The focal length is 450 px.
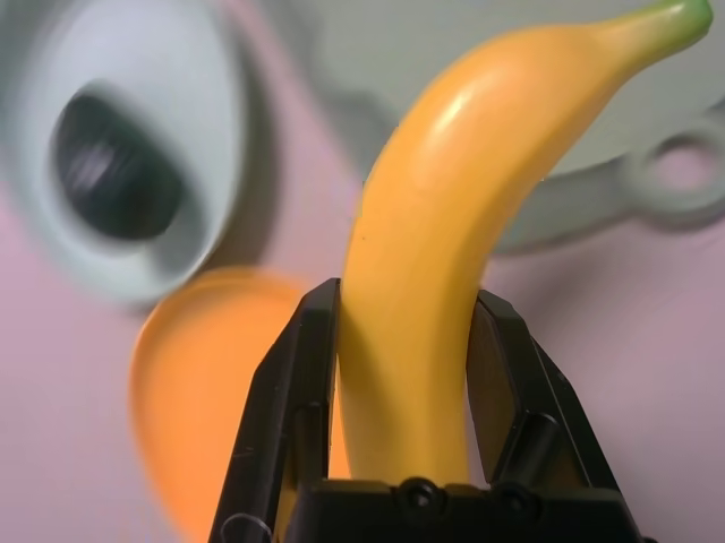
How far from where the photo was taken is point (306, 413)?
79 mm

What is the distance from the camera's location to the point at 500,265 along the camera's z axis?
0.185m

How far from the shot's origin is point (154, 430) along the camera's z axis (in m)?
0.272

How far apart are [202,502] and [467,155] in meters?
0.272

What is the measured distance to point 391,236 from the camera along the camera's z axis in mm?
103

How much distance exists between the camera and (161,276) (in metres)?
0.251

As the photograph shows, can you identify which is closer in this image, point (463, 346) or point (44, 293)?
point (463, 346)

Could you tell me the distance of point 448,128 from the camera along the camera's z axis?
0.096 meters

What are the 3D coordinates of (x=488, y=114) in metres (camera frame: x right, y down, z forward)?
(0.027, -0.034, 0.094)

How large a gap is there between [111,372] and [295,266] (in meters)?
0.166

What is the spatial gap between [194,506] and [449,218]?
0.267 meters

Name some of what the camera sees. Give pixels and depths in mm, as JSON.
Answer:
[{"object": "banana", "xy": [436, 226], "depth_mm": 99}]

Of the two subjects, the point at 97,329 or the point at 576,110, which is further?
the point at 97,329

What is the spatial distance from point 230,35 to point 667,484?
0.274 metres

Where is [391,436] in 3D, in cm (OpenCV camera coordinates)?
(0.7, 3.9, 10.8)

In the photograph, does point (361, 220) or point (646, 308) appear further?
point (646, 308)

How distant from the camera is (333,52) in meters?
0.198

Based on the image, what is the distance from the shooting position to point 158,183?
0.224m
